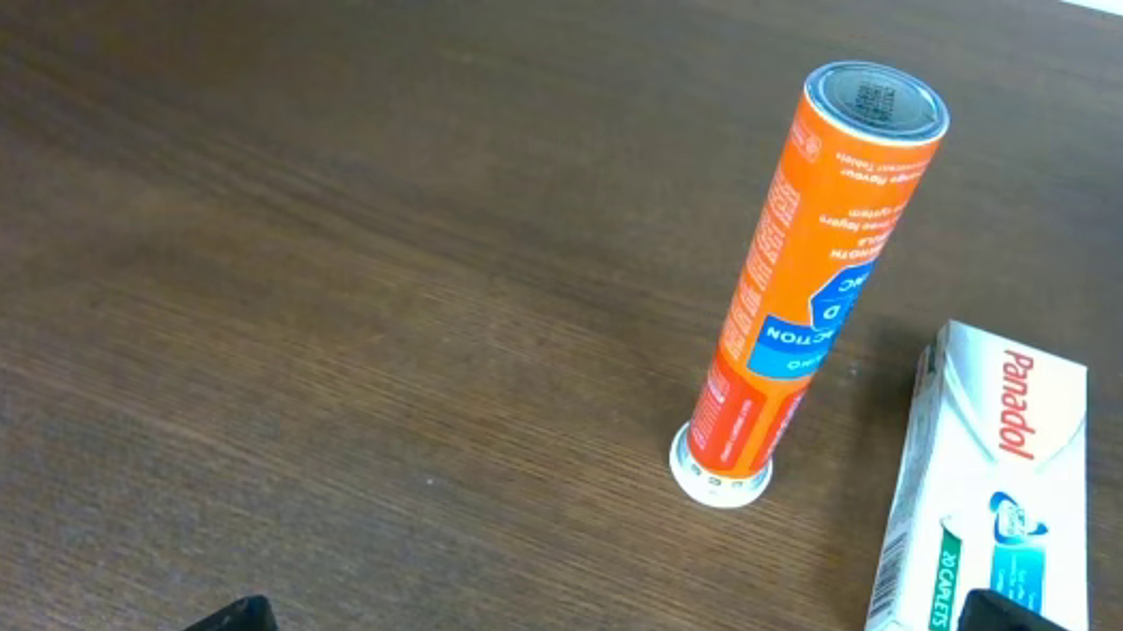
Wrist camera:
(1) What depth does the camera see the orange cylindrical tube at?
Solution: The orange cylindrical tube is at a depth of 5.1 inches.
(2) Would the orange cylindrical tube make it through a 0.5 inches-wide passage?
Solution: no
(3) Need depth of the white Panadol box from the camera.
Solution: Seen from the camera, the white Panadol box lies at a depth of 8.1 inches.
